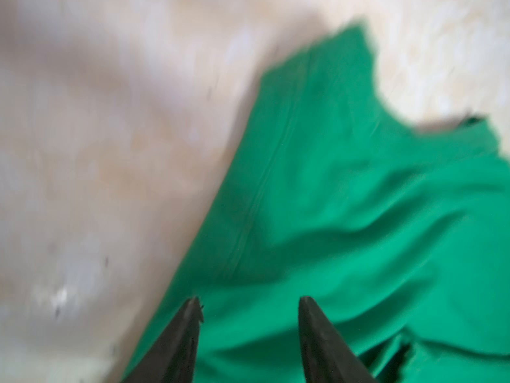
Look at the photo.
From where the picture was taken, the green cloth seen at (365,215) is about 14 cm away.
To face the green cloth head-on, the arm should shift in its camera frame up.
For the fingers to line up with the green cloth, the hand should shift 7 cm right.
